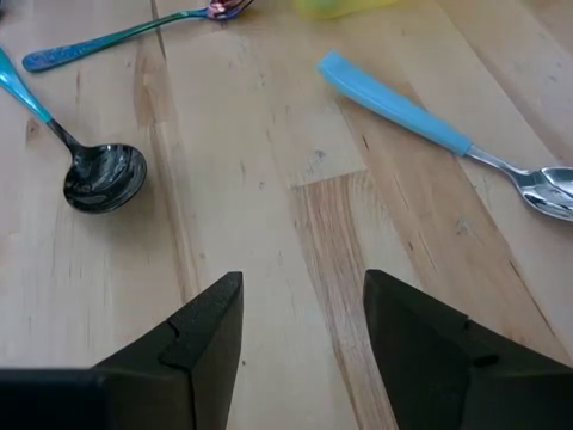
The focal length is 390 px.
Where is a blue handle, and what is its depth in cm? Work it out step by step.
Position in the image: (350, 79)
Edge pixels: (321, 61), (465, 153)
Apparent size = √((465 − 321)² + (153 − 61)²) = 171 px
Actual size ≈ 8.7 cm
Depth = focal length × actual size / apparent size = 390 × 8.7 / 171 = 19.8 cm
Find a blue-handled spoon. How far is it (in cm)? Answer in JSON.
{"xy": [105, 177], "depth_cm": 18.3}
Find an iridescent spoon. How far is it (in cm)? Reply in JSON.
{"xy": [42, 60], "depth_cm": 24.6}
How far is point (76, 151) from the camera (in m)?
0.201
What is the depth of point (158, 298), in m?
0.170
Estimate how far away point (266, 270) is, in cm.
17.2
